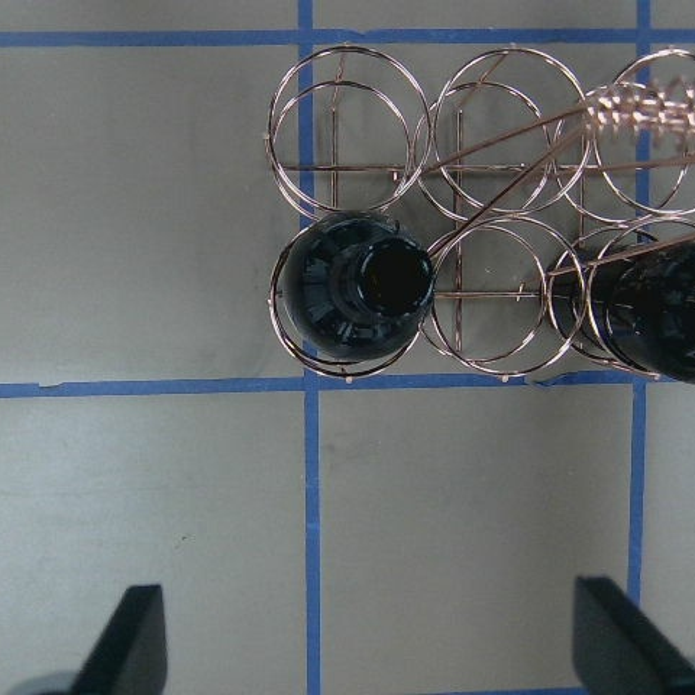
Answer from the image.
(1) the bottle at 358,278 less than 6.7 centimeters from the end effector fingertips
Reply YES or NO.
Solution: NO
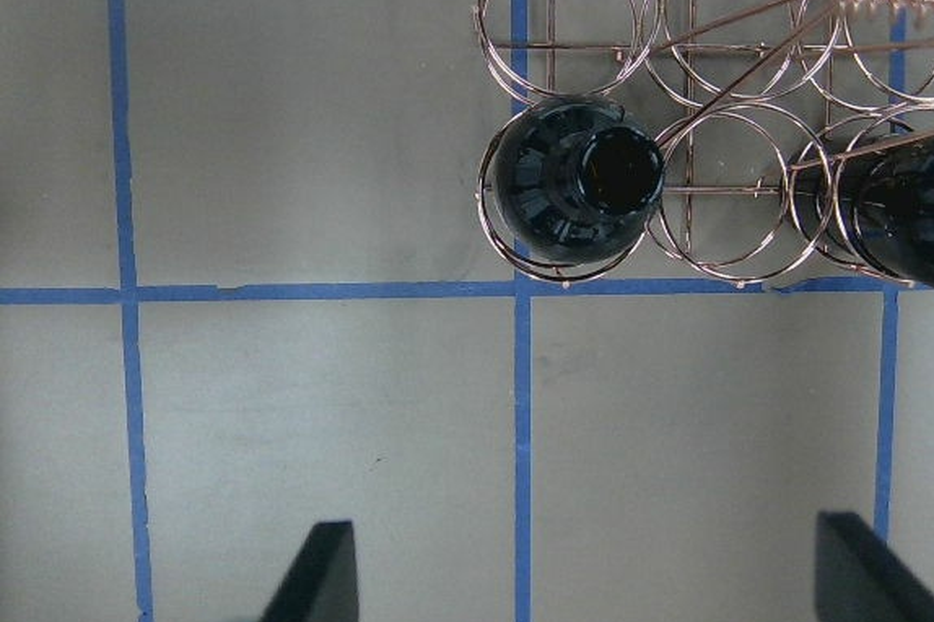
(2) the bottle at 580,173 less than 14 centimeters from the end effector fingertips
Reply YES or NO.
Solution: YES
